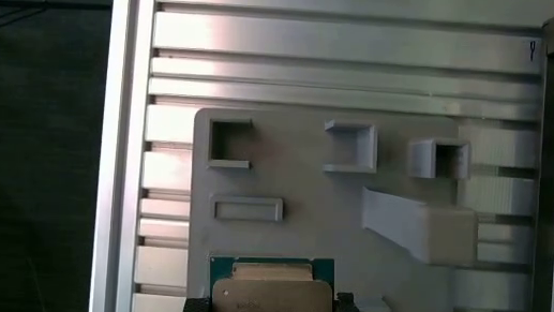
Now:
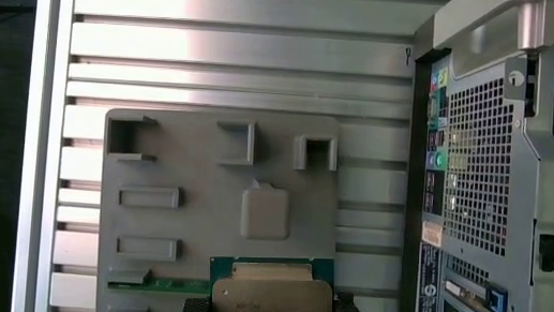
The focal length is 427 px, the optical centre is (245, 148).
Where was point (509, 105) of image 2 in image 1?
out of view
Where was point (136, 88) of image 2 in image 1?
[228, 85]
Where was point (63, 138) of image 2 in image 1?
[145, 142]
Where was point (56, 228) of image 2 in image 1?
[137, 244]
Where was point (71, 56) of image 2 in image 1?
[153, 49]
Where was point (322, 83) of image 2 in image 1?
[437, 80]
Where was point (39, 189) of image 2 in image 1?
[118, 199]
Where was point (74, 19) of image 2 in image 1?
[156, 8]
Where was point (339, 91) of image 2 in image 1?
[456, 90]
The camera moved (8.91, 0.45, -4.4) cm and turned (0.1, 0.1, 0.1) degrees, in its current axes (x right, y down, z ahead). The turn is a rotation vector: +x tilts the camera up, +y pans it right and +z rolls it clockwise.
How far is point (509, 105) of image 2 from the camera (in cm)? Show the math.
In image 1: out of view, so can't triangulate
Estimated depth ≈ 25.7 cm
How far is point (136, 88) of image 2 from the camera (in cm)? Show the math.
In image 1: (228, 85)
Lens distortion: small
With the camera's turn undone = (228, 85) rotated by (-0.1, -0.1, -0.1) degrees = (227, 86)
Shift in x = 227 - 136 = 91 px
Pixels from centre = 227 - 245 = -18 px
Depth = (focal length × move right - pixels from centre × move ahead) / shift = (427 × 8.91 - (-18) × (-4.4)) / 91 = (3804.57 - 79.2) / 91 = 3725.37 / 91 = 40.9 cm
